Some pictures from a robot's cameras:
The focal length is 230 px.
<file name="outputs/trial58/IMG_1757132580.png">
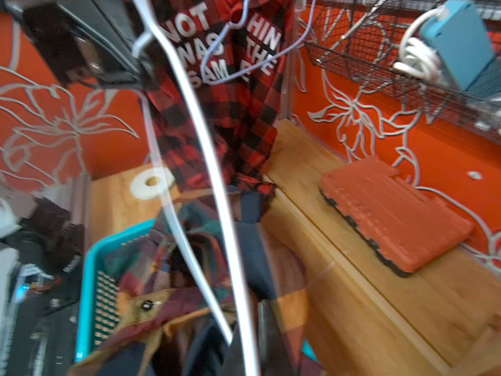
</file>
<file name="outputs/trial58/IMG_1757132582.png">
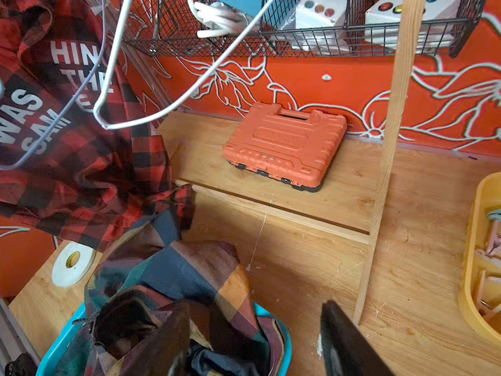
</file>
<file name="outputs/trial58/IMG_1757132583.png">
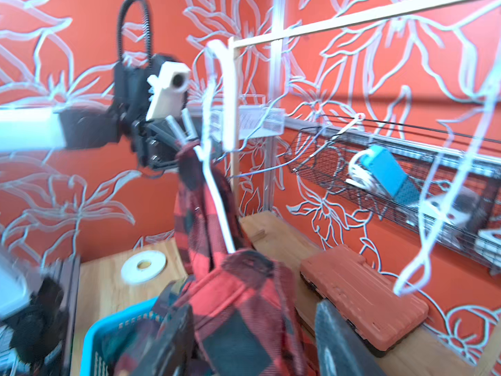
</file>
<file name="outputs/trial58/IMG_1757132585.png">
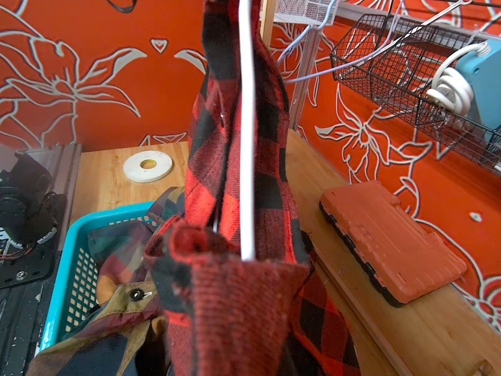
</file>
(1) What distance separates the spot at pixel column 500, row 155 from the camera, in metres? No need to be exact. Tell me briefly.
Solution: Maybe 0.30 m.
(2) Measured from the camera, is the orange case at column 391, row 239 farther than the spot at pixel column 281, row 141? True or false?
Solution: true
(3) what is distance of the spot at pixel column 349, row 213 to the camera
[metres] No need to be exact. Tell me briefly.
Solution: I'd estimate 0.52 m.
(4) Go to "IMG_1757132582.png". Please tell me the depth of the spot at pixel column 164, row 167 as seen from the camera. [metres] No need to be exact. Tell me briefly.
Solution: Roughly 0.62 m.
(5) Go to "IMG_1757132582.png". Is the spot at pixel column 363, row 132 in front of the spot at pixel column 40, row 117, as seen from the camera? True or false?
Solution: false
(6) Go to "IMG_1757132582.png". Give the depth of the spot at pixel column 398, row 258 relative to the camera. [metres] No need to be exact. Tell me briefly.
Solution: It's roughly 0.40 m from the lens.
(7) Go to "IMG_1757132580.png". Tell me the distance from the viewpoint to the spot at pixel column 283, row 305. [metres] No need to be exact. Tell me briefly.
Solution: It's 0.30 m away.
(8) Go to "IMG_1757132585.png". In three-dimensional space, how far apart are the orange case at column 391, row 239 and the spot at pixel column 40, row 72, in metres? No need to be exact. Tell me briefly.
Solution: Straight line: 0.88 m.
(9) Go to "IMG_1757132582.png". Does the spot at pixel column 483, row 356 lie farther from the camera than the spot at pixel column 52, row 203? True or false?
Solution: false
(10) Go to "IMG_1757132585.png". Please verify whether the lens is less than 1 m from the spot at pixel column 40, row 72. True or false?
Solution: true
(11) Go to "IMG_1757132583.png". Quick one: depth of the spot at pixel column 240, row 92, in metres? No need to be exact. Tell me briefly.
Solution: Its depth is about 0.87 m.
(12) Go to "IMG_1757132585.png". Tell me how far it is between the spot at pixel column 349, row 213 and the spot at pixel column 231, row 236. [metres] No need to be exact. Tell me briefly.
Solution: ~0.50 m
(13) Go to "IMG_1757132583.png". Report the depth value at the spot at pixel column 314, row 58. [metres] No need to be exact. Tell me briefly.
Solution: Roughly 0.73 m from the viewpoint.
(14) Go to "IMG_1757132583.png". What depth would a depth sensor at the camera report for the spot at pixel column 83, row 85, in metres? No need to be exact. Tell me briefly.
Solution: It's roughly 0.63 m from the lens.
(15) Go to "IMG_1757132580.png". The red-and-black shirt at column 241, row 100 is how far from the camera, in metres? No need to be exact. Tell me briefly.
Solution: Roughly 0.54 m.
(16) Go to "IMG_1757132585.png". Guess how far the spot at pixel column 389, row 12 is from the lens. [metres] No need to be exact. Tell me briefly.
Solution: About 0.50 m.
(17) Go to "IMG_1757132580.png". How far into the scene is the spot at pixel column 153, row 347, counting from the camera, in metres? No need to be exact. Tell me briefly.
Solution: Its depth is about 0.25 m.
